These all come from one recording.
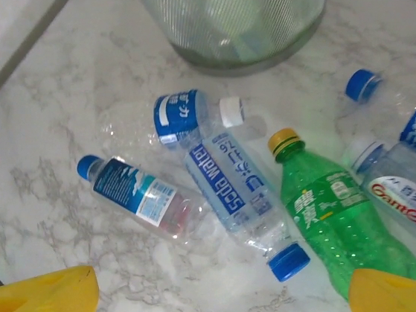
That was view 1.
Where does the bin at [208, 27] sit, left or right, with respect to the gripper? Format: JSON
{"value": "left"}
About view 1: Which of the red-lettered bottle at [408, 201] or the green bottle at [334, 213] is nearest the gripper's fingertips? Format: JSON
{"value": "green bottle"}
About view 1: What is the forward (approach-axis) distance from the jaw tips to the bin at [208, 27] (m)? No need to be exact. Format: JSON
{"value_m": 0.26}
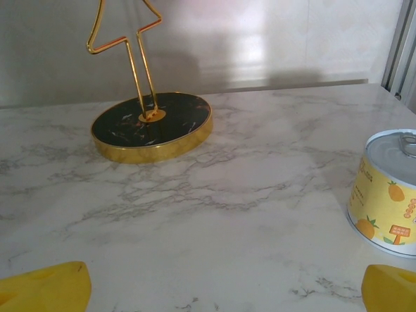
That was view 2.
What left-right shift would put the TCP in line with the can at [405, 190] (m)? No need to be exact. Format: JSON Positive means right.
{"right_m": 0.11}
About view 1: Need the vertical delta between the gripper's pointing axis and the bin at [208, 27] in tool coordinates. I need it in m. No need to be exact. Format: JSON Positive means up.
{"up_m": 0.08}
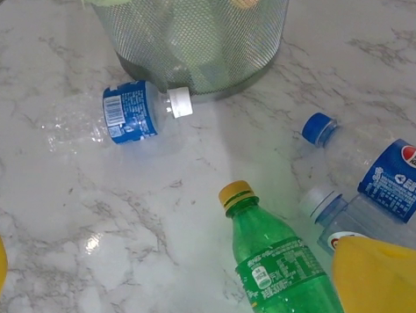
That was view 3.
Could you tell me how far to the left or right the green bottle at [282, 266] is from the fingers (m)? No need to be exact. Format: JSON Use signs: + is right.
{"right_m": 0.08}
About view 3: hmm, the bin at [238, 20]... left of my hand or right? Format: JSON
{"value": "right"}
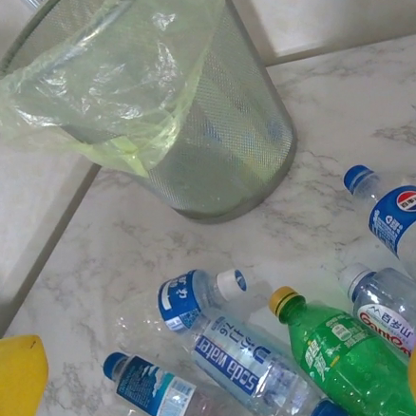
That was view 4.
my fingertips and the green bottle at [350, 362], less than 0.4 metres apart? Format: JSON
{"value": true}
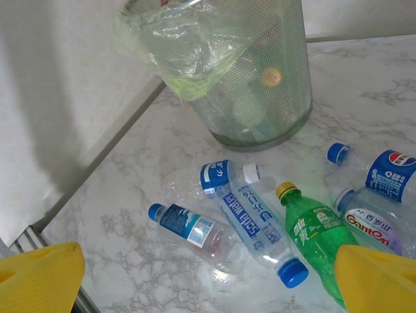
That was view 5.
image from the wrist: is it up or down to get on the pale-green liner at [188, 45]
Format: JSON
{"value": "up"}
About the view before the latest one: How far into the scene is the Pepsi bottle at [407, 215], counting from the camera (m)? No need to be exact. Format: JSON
{"value_m": 0.31}
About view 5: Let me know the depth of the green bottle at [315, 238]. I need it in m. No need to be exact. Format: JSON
{"value_m": 0.28}
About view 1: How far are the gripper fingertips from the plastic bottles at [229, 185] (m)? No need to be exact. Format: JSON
{"value_m": 0.16}
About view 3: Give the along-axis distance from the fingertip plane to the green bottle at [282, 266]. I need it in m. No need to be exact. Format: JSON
{"value_m": 0.11}
